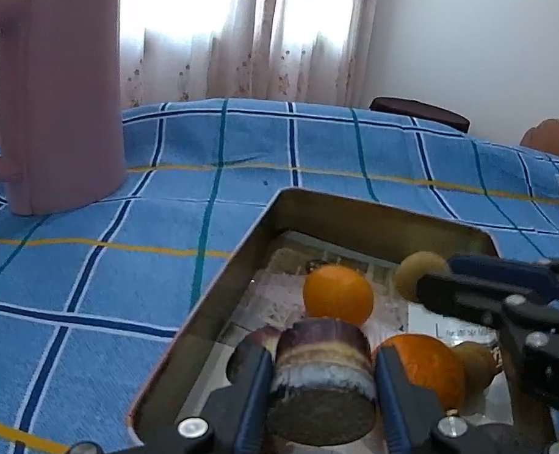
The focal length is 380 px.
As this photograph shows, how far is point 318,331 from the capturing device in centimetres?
11.4

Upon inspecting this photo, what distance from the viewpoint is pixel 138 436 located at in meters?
0.10

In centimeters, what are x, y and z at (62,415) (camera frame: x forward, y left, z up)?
(13.3, 10.2, -8.1)

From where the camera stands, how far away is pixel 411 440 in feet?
0.22

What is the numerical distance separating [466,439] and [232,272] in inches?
5.29

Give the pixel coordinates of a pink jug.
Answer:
(44,89)

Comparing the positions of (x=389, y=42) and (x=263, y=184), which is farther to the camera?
(x=389, y=42)

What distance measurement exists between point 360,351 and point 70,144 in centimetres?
30.1

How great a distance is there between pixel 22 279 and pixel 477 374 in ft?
0.93

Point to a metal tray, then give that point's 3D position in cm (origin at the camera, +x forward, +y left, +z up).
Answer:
[235,266], at (18.6, 2.2, -2.0)

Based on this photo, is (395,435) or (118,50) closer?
(395,435)

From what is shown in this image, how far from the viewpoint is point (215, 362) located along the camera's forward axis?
0.565 feet

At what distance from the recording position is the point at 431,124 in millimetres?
443

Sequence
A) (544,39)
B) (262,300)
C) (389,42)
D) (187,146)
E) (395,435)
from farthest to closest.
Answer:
1. (389,42)
2. (544,39)
3. (187,146)
4. (262,300)
5. (395,435)

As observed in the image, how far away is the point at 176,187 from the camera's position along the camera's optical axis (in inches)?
13.78

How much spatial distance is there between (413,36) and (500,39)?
1.981 feet

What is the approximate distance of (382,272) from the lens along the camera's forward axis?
0.25m

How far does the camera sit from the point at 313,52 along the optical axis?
194.4cm

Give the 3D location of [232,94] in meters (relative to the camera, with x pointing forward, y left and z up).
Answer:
(1.368, 0.187, 0.512)
